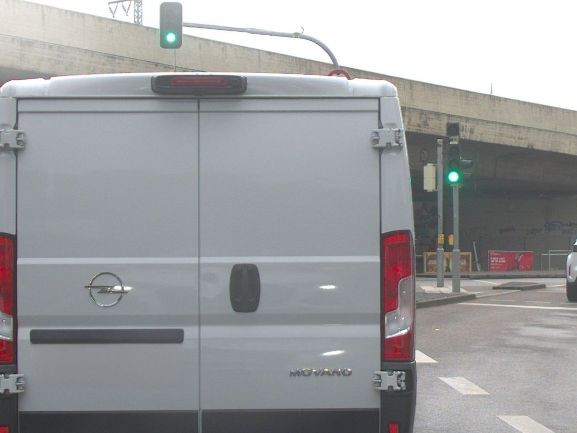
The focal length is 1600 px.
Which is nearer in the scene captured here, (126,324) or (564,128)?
(126,324)

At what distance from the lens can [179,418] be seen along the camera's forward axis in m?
7.30

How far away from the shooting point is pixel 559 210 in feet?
237

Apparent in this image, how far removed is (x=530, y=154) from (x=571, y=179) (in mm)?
4895

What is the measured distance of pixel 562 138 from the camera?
61.4 metres

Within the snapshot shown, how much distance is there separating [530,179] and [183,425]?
196ft

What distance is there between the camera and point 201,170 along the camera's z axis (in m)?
7.30

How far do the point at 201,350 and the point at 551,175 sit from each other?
196ft

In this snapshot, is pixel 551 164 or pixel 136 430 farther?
pixel 551 164

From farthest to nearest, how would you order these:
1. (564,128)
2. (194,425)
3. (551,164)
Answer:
(551,164) → (564,128) → (194,425)

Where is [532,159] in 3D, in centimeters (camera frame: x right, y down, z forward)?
(982, -230, 6451)

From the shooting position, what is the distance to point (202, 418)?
729 centimetres

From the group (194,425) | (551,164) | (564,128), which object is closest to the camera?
(194,425)

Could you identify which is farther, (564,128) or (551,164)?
(551,164)

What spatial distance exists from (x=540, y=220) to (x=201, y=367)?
6588cm

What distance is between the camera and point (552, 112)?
6071 centimetres

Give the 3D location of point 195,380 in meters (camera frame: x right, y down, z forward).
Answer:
(-0.42, 0.74, 7.27)

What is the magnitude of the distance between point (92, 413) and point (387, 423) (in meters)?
1.34

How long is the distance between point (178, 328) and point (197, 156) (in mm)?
781

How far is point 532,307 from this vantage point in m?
27.7

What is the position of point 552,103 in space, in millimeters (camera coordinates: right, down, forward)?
(10079, -4286, 61008)

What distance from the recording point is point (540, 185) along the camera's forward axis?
70259 mm

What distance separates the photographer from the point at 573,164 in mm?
67266
